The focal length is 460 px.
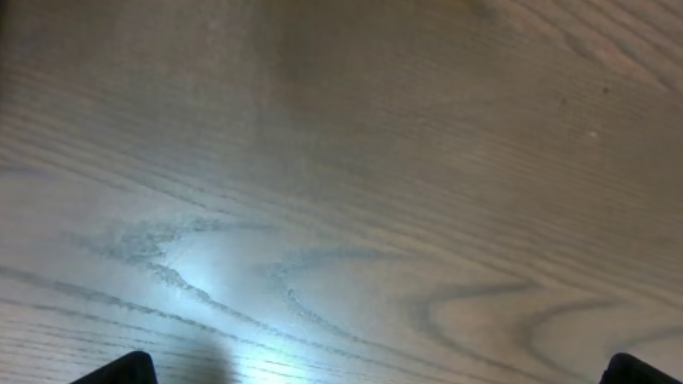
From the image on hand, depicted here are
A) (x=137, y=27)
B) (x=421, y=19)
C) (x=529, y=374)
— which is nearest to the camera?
(x=137, y=27)

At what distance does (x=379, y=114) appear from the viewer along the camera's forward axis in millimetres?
331

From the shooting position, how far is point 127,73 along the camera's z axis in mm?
306

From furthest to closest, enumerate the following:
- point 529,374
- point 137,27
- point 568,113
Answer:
point 529,374 → point 568,113 → point 137,27

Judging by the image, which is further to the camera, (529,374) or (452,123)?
(529,374)

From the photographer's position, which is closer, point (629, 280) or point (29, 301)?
point (29, 301)

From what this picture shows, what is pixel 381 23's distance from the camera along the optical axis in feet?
1.064

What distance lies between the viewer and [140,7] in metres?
0.303

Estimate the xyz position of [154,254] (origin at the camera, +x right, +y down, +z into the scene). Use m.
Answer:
(-0.125, 0.043, 0.321)

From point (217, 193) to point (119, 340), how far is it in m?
0.122

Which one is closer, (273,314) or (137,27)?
(137,27)

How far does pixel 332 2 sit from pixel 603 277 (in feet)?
1.010

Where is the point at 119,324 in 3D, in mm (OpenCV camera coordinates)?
(-151, 91, 322)

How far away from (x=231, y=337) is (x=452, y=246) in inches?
6.95

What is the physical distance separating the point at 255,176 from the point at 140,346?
14.3cm

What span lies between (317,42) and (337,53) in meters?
0.015

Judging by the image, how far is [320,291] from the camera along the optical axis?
1.114 feet

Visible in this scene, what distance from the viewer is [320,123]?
0.326 meters

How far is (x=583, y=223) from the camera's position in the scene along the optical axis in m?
0.365

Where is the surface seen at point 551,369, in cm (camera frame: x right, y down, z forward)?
(18.0, 15.2, 37.6)

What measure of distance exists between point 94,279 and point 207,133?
0.122 metres

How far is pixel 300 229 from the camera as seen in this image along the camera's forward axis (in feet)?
1.090

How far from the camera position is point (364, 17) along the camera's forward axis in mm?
322
